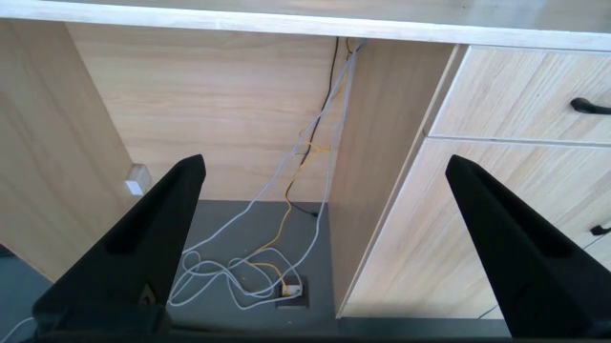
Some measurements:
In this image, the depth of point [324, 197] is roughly 129.8 cm.
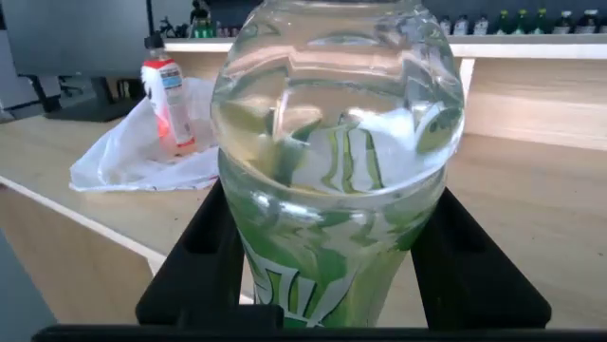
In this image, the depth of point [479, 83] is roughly 52.2 cm.
